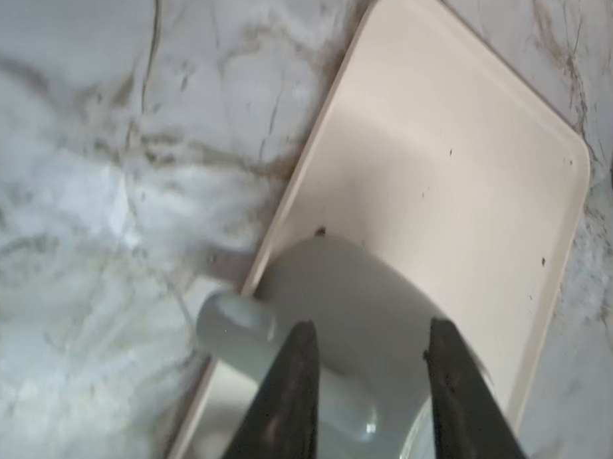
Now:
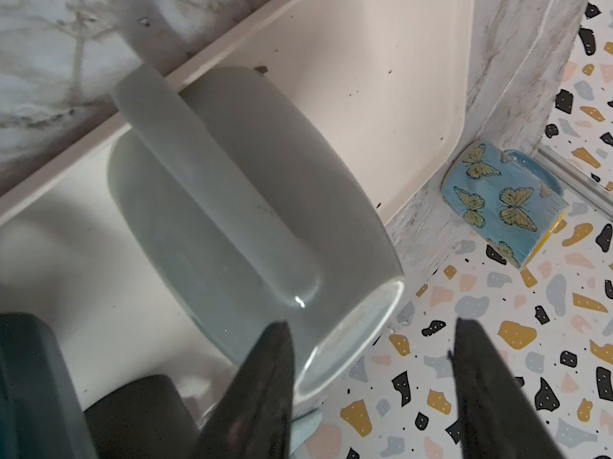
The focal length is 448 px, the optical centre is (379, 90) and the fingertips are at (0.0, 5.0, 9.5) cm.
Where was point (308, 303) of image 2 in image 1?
[375, 431]
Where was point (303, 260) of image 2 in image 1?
[356, 398]
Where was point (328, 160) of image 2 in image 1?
[389, 283]
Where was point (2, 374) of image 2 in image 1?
out of view
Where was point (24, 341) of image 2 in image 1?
out of view
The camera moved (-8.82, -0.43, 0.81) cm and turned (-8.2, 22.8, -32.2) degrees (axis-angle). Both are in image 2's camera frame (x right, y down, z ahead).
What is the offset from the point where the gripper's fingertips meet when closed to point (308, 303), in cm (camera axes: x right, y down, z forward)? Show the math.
Same point in image 1: (375, 431)
Lens distortion: small
With the camera's turn undone = (375, 431) rotated by (8.2, -22.8, 32.2) degrees = (18, 281)
Shift in x = 18 − 308 = -290 px
Pixels from centre = 18 − 379 = -361 px
Depth = (focal length × move right − pixels from centre × move ahead) / shift = (448 × (-8.82) − (-361) × 0.81) / (-290) = (-3951.36 − (-292.41)) / (-290) = -3658.95 / (-290) = 12.6 cm
Right of the camera ≈ -2.0 cm
Down from the camera ≈ 5.6 cm
From the fingertips = (right, down, depth) − fingertips = (-2.0, 5.6, 12.6) − (0.0, 5.0, 9.5) = (-2.0, 0.6, 3.1) cm
Between the fingers? no
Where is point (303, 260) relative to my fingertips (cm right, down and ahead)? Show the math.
Same point in image 1: (356, 398)
Lens distortion: small
With the camera's turn undone = (356, 398) rotated by (8.2, -22.8, 32.2) degrees = (14, 244)
Shift in x = 14 − 303 = -289 px
Pixels from centre = 14 − 379 = -365 px
Depth = (focal length × move right − pixels from centre × move ahead) / shift = (448 × (-8.82) − (-365) × 0.81) / (-289) = (-3951.36 − (-295.65)) / (-289) = -3655.71 / (-289) = 12.6 cm
Right of the camera ≈ -2.1 cm
Down from the camera ≈ 4.5 cm
From the fingertips = (right, down, depth) − fingertips = (-2.1, 4.5, 12.6) − (0.0, 5.0, 9.5) = (-2.1, -0.5, 3.1) cm
Between the fingers? no
